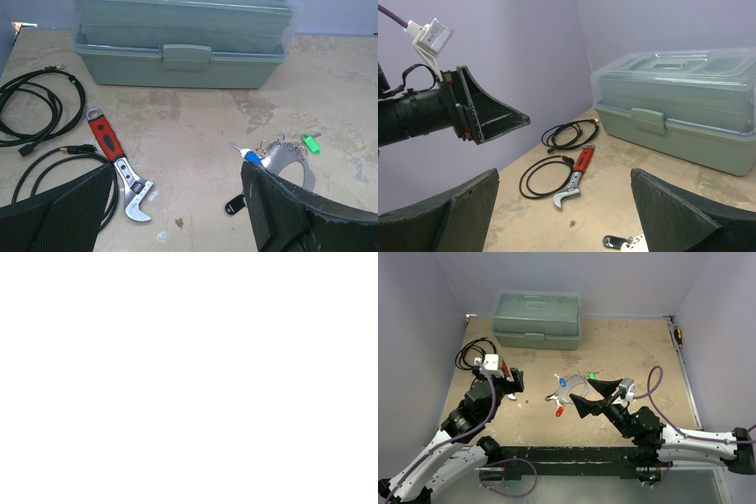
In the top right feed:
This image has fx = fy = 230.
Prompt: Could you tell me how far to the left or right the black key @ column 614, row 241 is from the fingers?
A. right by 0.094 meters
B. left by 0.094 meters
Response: A

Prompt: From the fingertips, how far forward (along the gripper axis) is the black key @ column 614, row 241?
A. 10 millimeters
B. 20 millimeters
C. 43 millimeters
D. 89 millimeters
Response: D

